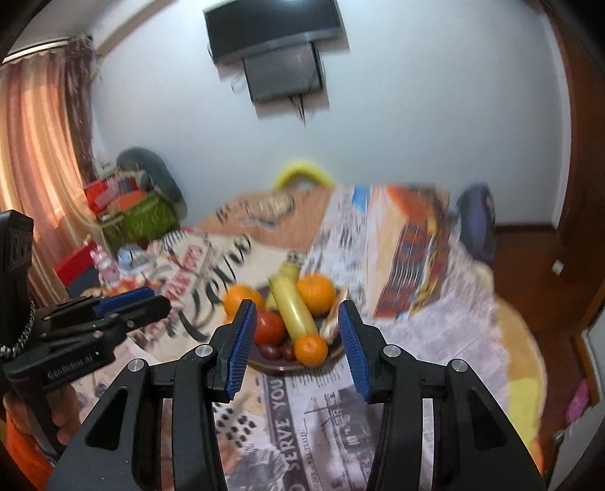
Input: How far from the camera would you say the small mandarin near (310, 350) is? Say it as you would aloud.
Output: twenty-four centimetres
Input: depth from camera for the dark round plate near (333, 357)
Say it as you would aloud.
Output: twenty-seven centimetres
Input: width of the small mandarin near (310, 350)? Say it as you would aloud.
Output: four centimetres
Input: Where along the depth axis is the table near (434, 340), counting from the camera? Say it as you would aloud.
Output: twenty-five centimetres
